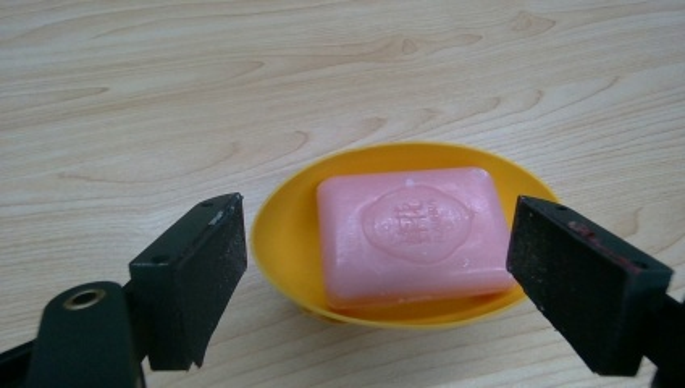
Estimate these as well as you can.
In this photo, of the shallow yellow dish at pixel 281,233 and point 75,311, the one closer to the camera is point 75,311.
The camera sees point 205,139 at a depth of 21.0 centimetres.
The depth of point 88,143 is 20.4 centimetres.
Point 323,354 sits 16.6 centimetres from the camera.
